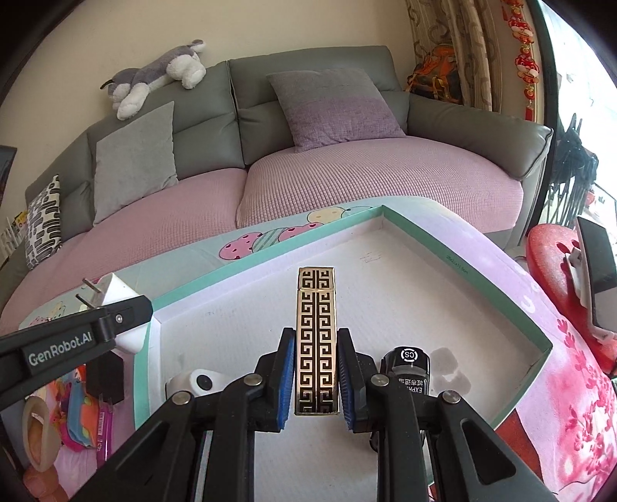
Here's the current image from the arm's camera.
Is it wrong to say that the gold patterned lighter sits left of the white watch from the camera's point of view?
yes
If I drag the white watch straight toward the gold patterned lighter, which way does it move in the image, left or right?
right
